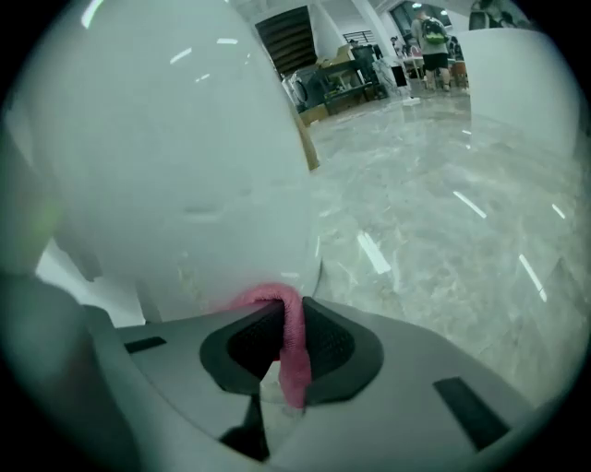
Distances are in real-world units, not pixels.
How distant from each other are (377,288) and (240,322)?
224mm

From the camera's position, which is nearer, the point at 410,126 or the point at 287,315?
the point at 287,315

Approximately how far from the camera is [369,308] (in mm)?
195

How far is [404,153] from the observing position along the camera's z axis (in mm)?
393

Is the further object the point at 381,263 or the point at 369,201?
the point at 369,201

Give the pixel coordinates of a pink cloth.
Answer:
(294,364)

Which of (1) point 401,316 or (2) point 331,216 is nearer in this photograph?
(1) point 401,316

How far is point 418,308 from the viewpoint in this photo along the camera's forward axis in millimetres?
154

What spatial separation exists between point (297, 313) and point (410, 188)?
0.39 meters

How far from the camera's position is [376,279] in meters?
0.22

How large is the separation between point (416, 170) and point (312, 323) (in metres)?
0.48

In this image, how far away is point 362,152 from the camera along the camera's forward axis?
1.769 feet

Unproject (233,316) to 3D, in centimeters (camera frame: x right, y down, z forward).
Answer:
(-3.8, 5.0, 7.2)

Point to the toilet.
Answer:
[166,156]

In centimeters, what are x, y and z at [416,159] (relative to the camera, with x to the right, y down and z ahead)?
(39.1, -24.2, 34.3)

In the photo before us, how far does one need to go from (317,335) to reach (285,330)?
0.03 m

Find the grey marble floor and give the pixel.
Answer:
(444,230)

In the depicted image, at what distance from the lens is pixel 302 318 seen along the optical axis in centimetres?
9.8

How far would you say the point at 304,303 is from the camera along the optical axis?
0.10 metres

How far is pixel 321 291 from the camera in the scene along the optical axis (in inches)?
10.02
